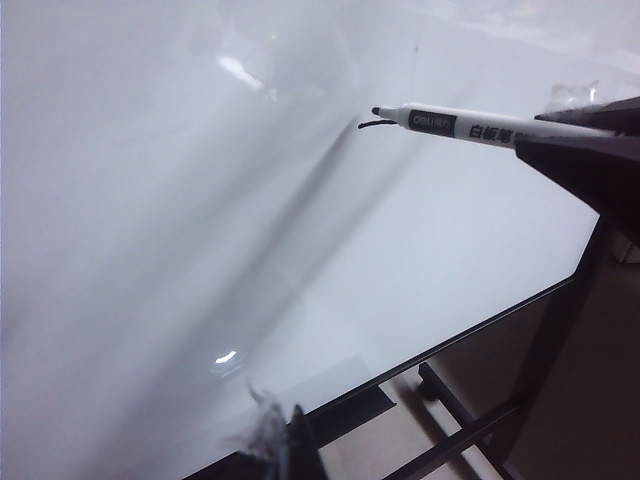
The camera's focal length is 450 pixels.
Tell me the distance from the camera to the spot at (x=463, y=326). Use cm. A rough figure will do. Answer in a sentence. The distance between the lens and the spot at (x=463, y=326) is 54 cm.
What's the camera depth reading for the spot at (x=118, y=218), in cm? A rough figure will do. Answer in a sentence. The estimated depth of the spot at (x=118, y=218) from the camera is 25 cm.
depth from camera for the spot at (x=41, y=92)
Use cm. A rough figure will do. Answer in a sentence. From the viewpoint of this photo, the spot at (x=41, y=92) is 20 cm away.
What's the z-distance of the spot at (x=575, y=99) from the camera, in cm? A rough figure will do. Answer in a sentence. The spot at (x=575, y=99) sits 21 cm from the camera.
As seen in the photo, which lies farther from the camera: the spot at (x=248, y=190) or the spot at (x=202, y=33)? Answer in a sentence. Measured from the camera, the farther of the spot at (x=248, y=190) and the spot at (x=202, y=33) is the spot at (x=248, y=190).
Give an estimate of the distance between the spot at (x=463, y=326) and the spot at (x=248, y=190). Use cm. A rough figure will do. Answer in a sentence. The segment joining the spot at (x=463, y=326) and the spot at (x=248, y=190) has a length of 36 cm.
